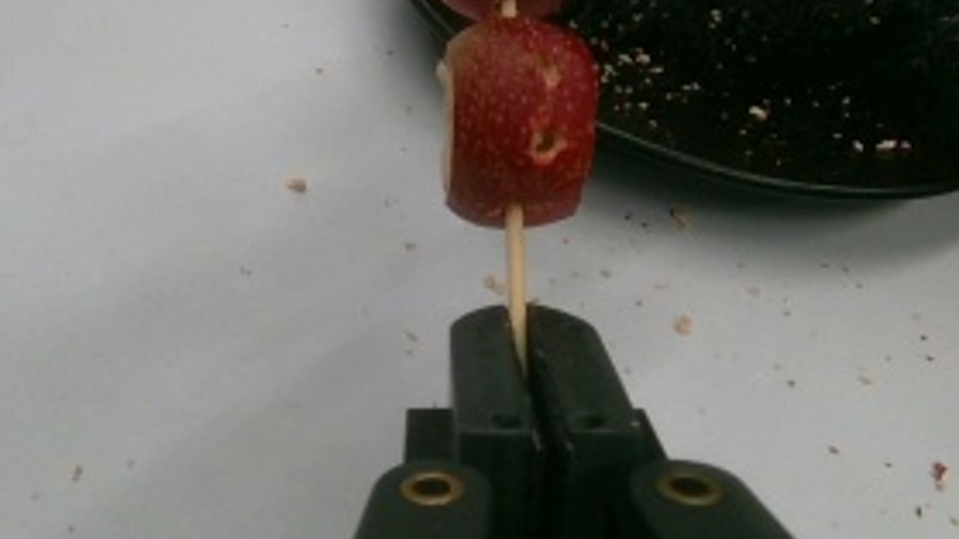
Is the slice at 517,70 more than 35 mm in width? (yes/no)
no
